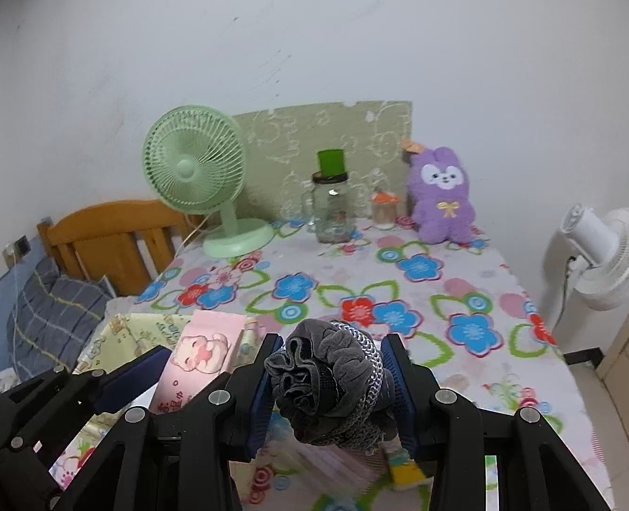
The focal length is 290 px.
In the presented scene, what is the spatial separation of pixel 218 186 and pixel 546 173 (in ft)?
2.566

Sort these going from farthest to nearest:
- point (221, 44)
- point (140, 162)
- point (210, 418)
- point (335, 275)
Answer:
1. point (140, 162)
2. point (221, 44)
3. point (335, 275)
4. point (210, 418)

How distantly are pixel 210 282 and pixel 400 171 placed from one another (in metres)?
0.482

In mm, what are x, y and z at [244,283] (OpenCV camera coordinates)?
(-125, 49, 505)

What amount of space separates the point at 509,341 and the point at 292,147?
1.945 ft

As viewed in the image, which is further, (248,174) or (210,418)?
(248,174)

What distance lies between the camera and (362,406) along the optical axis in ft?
0.245

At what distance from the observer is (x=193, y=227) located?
2.454 feet

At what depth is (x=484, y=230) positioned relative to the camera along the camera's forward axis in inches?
26.22

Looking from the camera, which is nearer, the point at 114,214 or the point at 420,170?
the point at 420,170

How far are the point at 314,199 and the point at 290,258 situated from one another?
125mm

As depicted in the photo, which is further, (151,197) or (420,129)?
(151,197)

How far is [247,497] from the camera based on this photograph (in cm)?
18.5

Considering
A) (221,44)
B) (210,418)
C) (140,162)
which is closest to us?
(210,418)

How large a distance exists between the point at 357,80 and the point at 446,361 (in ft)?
1.885

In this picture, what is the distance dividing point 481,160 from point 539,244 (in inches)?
12.72

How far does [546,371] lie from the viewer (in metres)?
0.246

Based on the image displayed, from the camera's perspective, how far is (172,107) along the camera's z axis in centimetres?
62.4

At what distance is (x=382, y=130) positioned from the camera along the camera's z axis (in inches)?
23.60

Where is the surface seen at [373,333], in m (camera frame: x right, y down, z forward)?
(0.076, 0.101, 0.362)

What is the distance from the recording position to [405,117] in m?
0.574

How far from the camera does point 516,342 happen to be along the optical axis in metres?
0.298

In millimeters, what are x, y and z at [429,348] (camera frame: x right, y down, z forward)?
(141, 114, 323)
